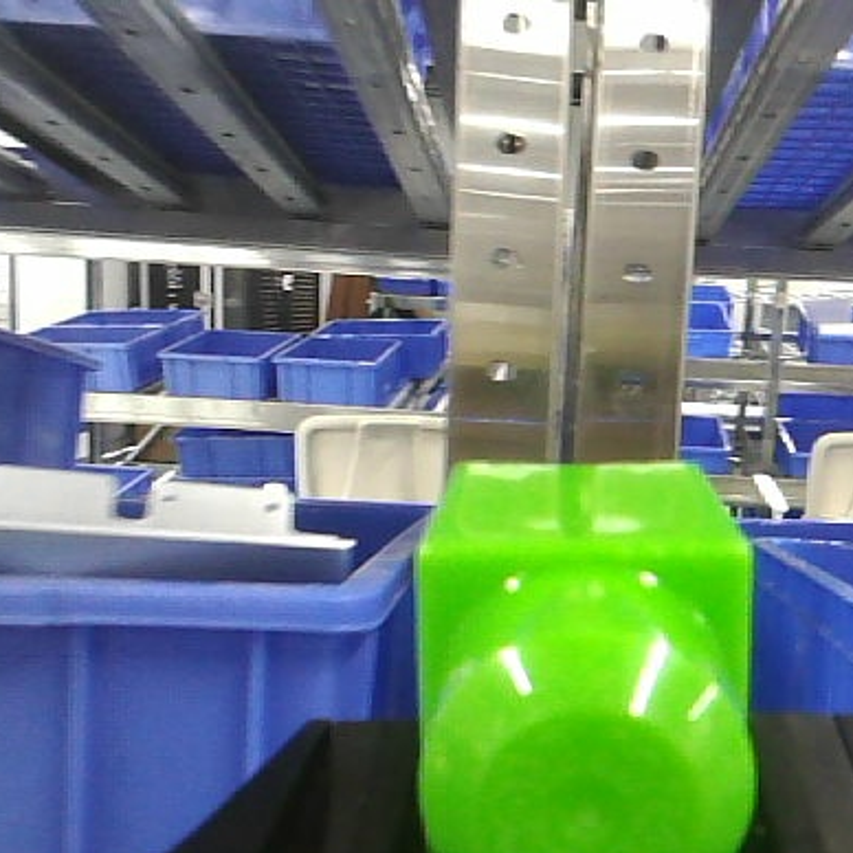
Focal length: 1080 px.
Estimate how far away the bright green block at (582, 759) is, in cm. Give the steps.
Actual span ≈ 2.8 cm
Edges: (423, 759), (750, 759)
Apparent span = 750 - 423 = 327 px
Depth = focal length × actual span / apparent span = 1080 × 2.8 / 327 = 9.2 cm
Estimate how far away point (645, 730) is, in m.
0.086
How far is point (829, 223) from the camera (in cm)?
105.1
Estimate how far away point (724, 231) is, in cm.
114.9
